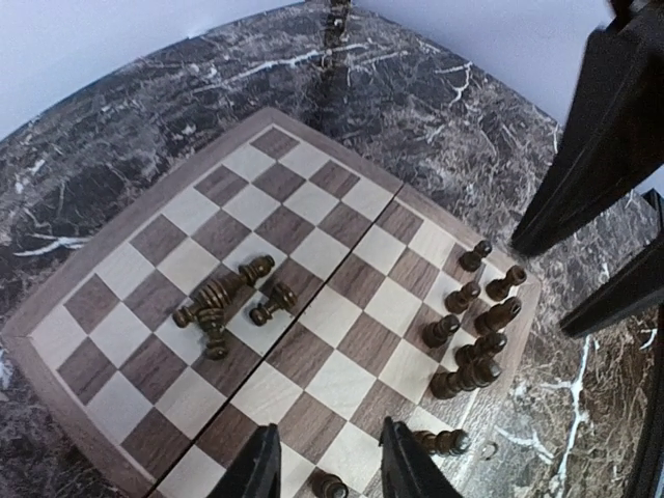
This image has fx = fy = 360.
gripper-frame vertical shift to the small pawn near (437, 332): 39 mm down.
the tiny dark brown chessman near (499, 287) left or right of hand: Right.
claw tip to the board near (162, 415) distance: 119 mm.
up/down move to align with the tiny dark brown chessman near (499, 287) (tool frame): 31 mm down.
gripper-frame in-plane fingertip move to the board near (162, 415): 89 mm left, 60 mm down.
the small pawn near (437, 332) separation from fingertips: 127 mm.
